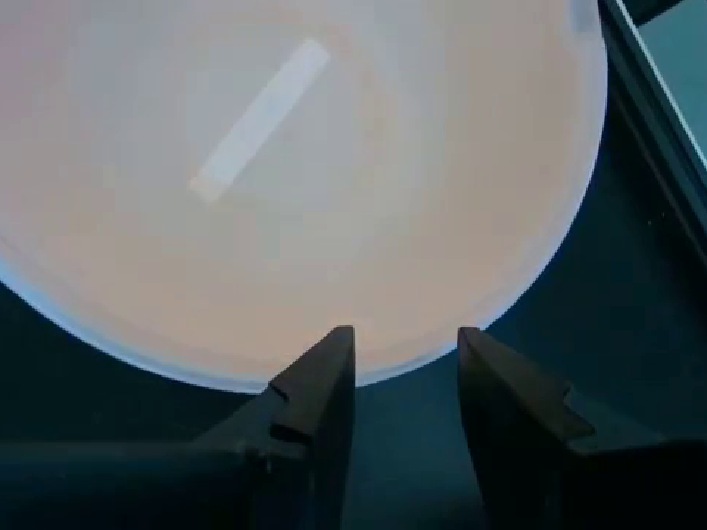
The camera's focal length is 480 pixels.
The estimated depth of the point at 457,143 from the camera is 17.5 cm.
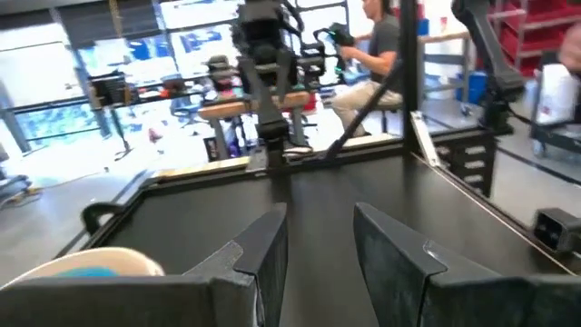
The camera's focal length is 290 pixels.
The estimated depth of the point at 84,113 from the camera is 393.3 cm.
